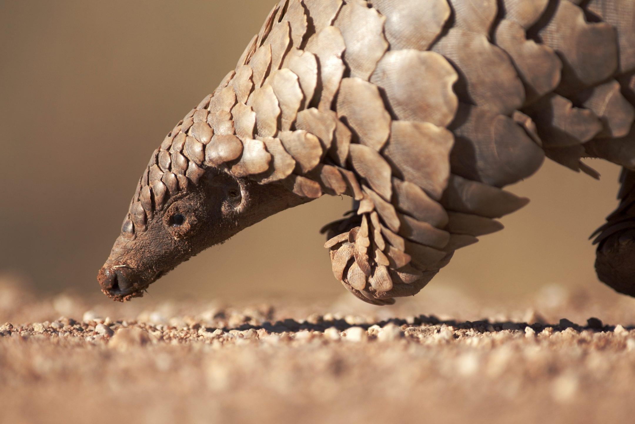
the camera and the small pebble at (129, 338) less than 24 centimeters apart? (yes/no)
No
what is distance of the point at (493, 163) to the camera
39.2 centimeters
How far do you reckon the point at (493, 163) is from the small pebble at (129, 338)?
19.2 centimeters
distance camera the point at (439, 19)
38.5 centimeters
From this vantage point, how far off is the point at (323, 123)?
40.1 centimeters
